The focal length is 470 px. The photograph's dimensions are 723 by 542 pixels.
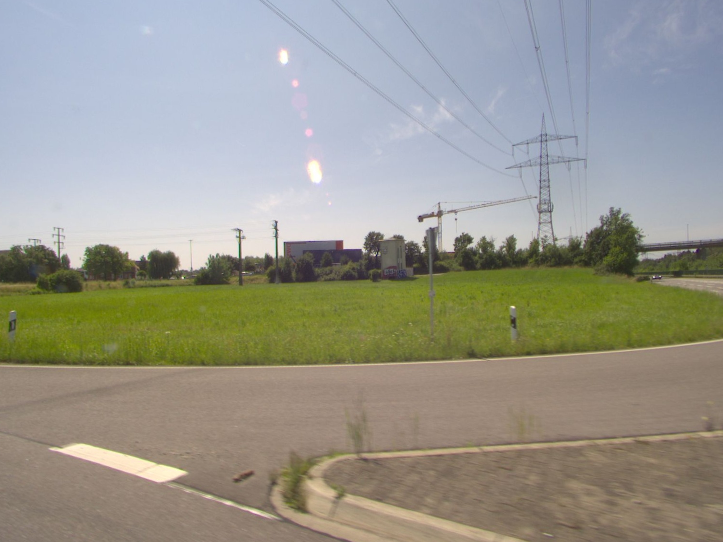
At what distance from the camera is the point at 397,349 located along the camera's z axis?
9792 millimetres

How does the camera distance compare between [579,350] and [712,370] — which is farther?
[579,350]

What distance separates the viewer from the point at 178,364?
9.26 metres

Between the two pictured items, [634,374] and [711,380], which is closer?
[711,380]

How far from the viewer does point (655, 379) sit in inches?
292

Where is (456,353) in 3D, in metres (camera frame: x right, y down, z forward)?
(2.05, 1.71, 10.20)

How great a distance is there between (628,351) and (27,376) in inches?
477

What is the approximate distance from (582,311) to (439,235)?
16358mm

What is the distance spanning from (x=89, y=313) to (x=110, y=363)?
2049cm

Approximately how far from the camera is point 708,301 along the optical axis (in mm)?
27646

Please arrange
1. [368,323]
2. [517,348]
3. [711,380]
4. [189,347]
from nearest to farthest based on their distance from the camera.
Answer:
[711,380]
[517,348]
[189,347]
[368,323]

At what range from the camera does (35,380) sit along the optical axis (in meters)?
7.54

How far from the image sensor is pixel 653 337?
11991 millimetres

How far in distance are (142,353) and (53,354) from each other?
1804mm

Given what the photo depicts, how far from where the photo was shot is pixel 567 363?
9129 millimetres

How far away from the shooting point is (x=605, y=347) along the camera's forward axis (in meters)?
11.0

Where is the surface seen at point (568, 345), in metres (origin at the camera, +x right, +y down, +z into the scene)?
(4.68, 1.62, 10.79)

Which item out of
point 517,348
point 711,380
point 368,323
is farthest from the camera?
point 368,323

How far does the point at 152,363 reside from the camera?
363 inches

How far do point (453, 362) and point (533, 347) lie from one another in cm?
223

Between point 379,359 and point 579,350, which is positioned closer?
point 379,359

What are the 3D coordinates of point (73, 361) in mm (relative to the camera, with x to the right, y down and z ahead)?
(-5837, 1764, 9338)

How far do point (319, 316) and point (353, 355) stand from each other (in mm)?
12814
